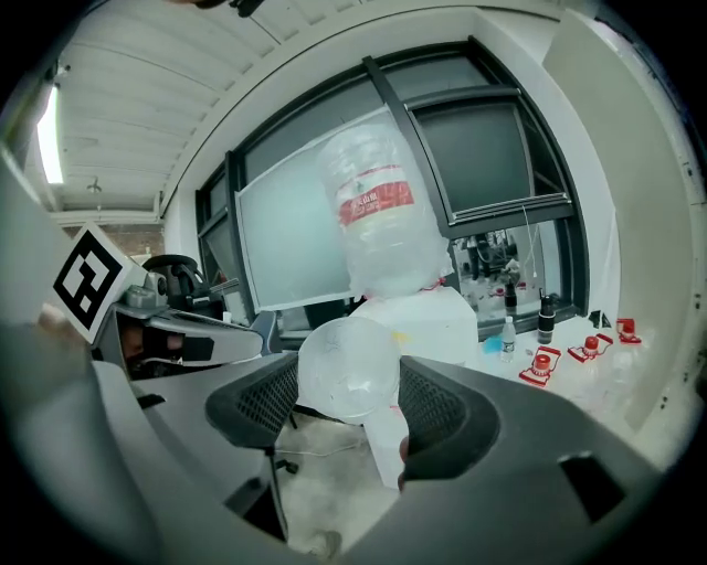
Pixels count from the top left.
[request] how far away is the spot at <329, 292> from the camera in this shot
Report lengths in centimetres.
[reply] It's roughly 120.0 centimetres from the lens.
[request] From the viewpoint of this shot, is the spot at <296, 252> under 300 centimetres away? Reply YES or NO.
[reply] YES
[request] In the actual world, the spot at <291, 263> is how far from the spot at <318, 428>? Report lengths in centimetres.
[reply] Roughly 121.3 centimetres.
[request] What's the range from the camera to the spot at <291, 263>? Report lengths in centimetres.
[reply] 128.3 centimetres.
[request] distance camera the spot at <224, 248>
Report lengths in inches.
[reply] About 65.7 inches.
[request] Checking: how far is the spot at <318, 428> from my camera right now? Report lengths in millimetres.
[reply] Around 853 millimetres.
